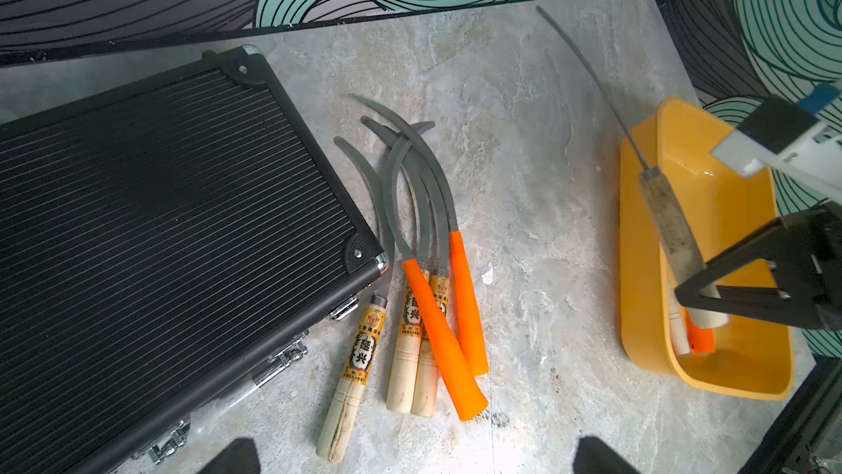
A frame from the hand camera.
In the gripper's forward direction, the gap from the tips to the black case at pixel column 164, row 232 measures 14.4 centimetres.
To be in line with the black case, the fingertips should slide 17.0 centimetres left.
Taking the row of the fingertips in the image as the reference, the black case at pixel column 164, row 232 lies above it.
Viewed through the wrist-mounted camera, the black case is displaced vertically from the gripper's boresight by 0.6 centimetres up.
